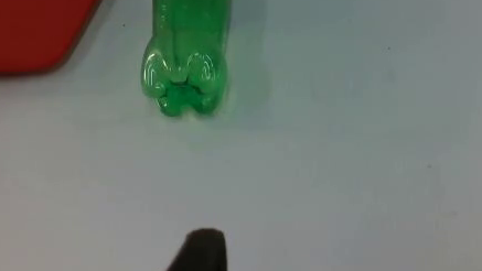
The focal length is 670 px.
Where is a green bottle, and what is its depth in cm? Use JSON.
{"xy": [184, 72], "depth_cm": 46.0}
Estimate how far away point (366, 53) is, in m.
0.527
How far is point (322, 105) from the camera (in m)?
0.496
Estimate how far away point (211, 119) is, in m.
0.494
